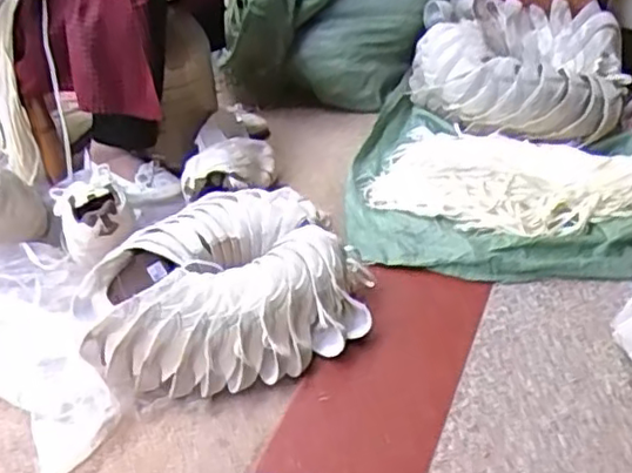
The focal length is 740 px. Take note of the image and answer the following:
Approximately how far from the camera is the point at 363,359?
114.3 centimetres

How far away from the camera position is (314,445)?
3.420 feet

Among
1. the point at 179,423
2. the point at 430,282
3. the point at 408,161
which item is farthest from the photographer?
the point at 408,161

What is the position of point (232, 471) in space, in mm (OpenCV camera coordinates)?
(-117, 327, 1005)

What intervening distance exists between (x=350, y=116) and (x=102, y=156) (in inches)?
22.50

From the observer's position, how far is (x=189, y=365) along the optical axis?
109.4 cm

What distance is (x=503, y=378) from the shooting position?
1.12 metres

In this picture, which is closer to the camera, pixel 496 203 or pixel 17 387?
pixel 17 387

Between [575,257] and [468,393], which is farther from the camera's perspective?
[575,257]

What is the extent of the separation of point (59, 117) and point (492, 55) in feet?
3.12

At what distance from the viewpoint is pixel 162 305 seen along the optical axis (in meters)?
1.12

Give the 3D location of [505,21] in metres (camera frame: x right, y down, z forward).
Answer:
(0.400, -0.451, 1.621)

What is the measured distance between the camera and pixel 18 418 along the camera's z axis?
1103 mm

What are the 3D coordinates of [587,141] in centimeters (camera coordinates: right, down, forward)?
(53.6, -18.5, 149.7)

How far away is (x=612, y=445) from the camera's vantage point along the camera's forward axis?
1.03 metres

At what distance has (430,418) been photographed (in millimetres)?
1066

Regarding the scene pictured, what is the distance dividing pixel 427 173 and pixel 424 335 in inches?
15.01

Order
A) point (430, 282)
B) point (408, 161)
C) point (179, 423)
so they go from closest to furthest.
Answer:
point (179, 423) < point (430, 282) < point (408, 161)

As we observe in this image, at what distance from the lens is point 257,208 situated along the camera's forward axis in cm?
133.0

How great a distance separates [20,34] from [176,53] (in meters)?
0.37

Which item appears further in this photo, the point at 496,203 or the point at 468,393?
the point at 496,203

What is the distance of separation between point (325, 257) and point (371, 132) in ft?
1.70

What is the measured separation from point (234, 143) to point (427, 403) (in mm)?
720
